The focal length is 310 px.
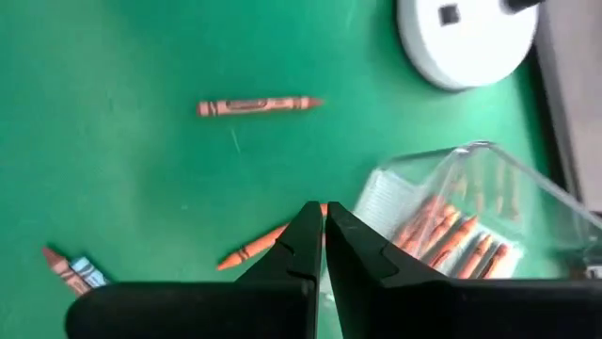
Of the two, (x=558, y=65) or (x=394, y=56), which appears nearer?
(x=394, y=56)

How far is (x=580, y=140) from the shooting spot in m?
0.322

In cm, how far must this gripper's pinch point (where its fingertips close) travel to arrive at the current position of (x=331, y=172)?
13.8

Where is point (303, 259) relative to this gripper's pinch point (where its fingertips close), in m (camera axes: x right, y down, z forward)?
(-0.009, 0.001, -0.043)

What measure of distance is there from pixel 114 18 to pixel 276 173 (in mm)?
147

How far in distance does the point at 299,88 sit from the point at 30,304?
8.90 inches

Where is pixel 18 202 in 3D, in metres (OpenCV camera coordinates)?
(-0.169, 0.022, 0.183)

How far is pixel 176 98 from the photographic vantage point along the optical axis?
0.680ft

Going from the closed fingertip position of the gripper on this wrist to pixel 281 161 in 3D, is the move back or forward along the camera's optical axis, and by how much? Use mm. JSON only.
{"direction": "forward", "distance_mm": 123}

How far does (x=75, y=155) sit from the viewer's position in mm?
191

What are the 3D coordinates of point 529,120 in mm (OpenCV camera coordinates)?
(236, -47, 309)

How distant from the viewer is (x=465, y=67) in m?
0.243

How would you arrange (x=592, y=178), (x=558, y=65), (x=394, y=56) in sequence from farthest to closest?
1. (x=592, y=178)
2. (x=558, y=65)
3. (x=394, y=56)

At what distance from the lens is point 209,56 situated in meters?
0.212

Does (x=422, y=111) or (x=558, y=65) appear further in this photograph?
(x=558, y=65)

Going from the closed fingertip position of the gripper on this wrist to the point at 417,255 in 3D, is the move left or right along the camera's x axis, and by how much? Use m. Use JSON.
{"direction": "right", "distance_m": 0.091}

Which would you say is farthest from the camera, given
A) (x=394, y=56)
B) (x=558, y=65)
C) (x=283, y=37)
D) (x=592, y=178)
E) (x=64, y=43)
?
(x=592, y=178)

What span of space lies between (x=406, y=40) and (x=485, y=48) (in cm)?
6.6

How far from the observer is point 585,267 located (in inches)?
13.05

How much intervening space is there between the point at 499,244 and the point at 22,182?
0.389 m

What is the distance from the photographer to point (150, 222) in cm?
20.7

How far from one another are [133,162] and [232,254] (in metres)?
0.093

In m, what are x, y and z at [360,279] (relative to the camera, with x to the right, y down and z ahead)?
(0.014, 0.025, 0.069)

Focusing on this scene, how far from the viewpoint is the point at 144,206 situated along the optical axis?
8.07 inches

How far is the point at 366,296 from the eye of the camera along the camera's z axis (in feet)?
0.218

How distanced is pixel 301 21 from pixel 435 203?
0.191 m

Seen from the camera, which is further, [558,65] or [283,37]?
[558,65]
